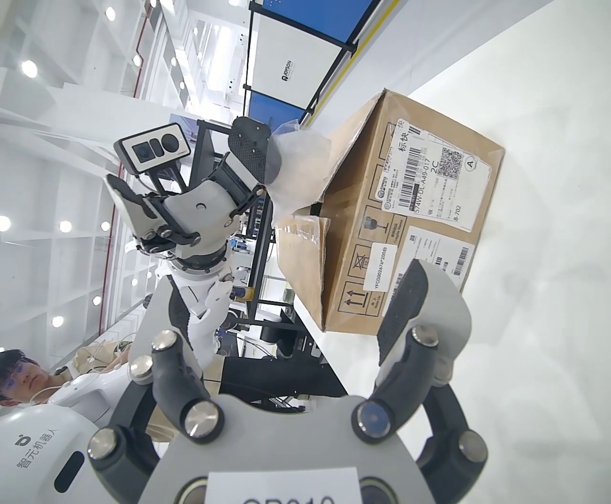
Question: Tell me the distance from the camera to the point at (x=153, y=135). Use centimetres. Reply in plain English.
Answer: 23.7 centimetres, roughly.

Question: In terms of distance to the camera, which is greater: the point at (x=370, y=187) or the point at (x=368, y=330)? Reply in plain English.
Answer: The point at (x=368, y=330) lies farther out.

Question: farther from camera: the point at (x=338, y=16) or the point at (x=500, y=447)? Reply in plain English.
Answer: The point at (x=338, y=16), it's more distant.

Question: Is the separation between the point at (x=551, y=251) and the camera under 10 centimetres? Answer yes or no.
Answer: No

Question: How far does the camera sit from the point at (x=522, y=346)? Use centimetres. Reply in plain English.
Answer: That's 20.6 centimetres.

